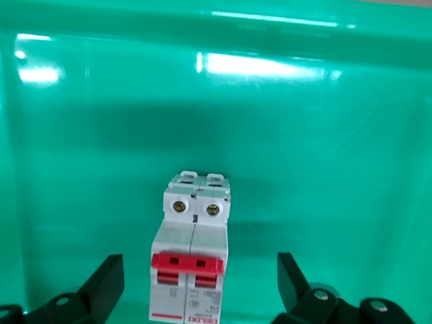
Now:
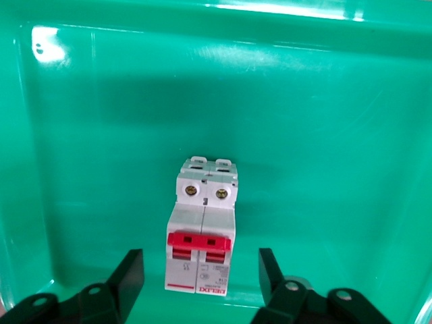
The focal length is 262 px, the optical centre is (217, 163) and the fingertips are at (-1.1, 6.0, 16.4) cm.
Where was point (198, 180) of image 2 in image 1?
[187, 195]
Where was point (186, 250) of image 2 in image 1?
[173, 273]
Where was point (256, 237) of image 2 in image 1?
[251, 260]
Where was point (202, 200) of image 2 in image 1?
[192, 217]
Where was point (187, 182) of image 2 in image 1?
[176, 197]
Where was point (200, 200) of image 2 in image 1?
[189, 217]
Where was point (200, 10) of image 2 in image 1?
[196, 17]
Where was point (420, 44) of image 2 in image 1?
[416, 51]
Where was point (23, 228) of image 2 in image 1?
out of view
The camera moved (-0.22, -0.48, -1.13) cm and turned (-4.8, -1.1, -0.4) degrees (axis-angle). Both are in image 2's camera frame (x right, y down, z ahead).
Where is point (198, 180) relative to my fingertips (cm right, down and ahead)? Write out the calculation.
Match in image 1: (187, 195)
Lens distortion: small
With the camera's turn undone = (187, 195) rotated by (4.8, 1.1, 0.4) degrees = (192, 173)
Disparity in y = 173 - 180 = -7 px, too small to triangulate
Depth ~ 15.0 cm
Right of the camera = (x - centre x) * depth / focal length = (198 - 217) * 15.0 / 262 = -1.1 cm
Down from the camera = (y - centre y) * depth / focal length = (180 - 163) * 15.0 / 262 = 1.0 cm
From the fingertips = (right, down, depth) - fingertips = (-1.1, 1.0, 15.0) - (-1.1, 6.0, 16.4) = (0.0, -5.0, -1.4) cm
If I closed now, would that point be between the fingertips? no
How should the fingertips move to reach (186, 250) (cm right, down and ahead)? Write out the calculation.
Match in image 1: (173, 273)
Lens distortion: small
With the camera's turn undone = (173, 273) rotated by (4.8, 1.1, 0.4) degrees = (179, 247)
Disparity in x = 179 - 186 = -7 px, too small to triangulate
Depth ~ 13.5 cm
Right of the camera = (x - centre x) * depth / focal length = (186 - 217) * 13.5 / 262 = -1.6 cm
Down from the camera = (y - centre y) * depth / focal length = (250 - 163) * 13.5 / 262 = 4.5 cm
From the fingertips = (right, down, depth) - fingertips = (-1.6, 4.5, 13.5) - (-1.1, 6.0, 16.4) = (-0.5, -1.5, -2.9) cm
If I closed now, would that point be between the fingertips? maybe
